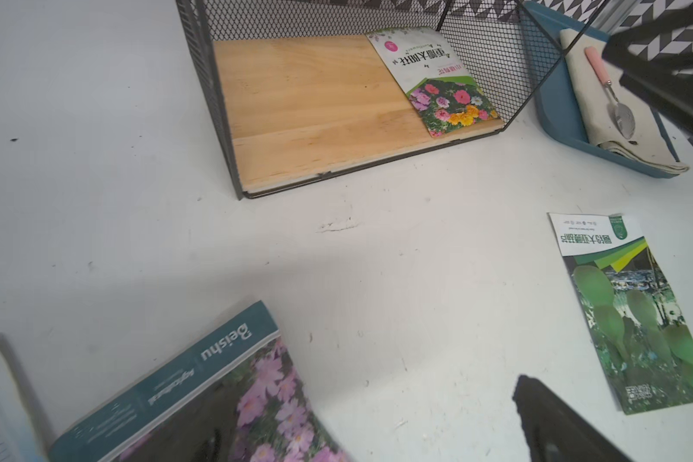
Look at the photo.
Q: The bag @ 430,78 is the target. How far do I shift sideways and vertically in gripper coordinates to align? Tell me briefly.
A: Go 0.084 meters to the right and 0.070 meters up.
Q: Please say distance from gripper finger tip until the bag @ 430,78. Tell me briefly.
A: The bag @ 430,78 lies roughly 0.324 meters from the fingertips.
